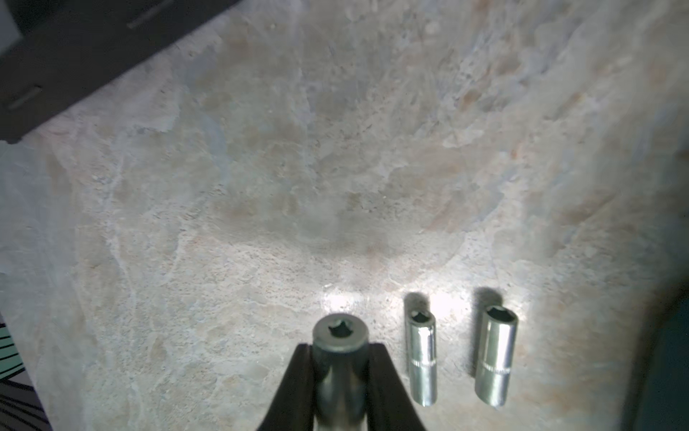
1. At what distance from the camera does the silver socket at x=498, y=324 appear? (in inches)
4.5 inches
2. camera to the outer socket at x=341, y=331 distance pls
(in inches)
3.1 inches
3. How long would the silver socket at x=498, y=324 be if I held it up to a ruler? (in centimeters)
4.9 centimeters
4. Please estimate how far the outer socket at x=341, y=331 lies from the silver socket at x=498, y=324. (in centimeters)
8.5 centimeters
